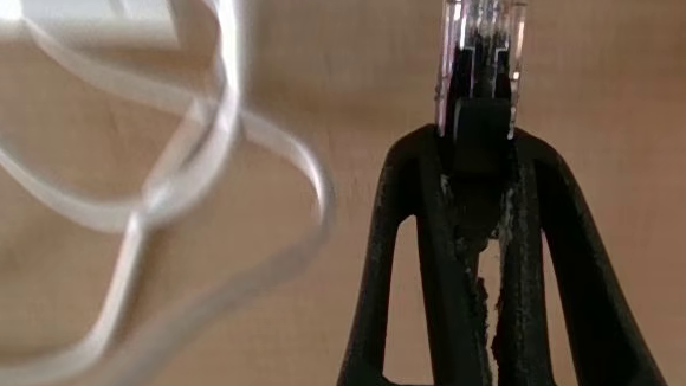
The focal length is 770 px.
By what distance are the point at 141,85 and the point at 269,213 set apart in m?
0.040

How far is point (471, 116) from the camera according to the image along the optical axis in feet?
0.395

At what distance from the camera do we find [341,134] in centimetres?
16.9

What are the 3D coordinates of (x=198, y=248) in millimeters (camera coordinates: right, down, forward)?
(-33, 13, 181)

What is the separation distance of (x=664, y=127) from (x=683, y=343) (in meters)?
0.059

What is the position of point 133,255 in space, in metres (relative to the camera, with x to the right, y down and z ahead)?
(-0.048, 0.015, 0.182)

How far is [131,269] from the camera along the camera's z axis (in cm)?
18.3

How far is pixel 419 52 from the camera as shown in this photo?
0.162m

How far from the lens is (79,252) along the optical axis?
0.182 m

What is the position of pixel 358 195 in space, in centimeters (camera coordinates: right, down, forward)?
(0.4, 0.1, 17.5)

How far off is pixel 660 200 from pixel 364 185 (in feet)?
0.228

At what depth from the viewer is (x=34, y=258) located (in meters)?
0.183

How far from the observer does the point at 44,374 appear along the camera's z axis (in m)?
0.197

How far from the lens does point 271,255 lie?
0.182 meters

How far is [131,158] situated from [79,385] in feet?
0.214

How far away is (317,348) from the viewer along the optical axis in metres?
0.192

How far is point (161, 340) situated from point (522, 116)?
0.336 ft

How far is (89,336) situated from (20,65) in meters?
0.068
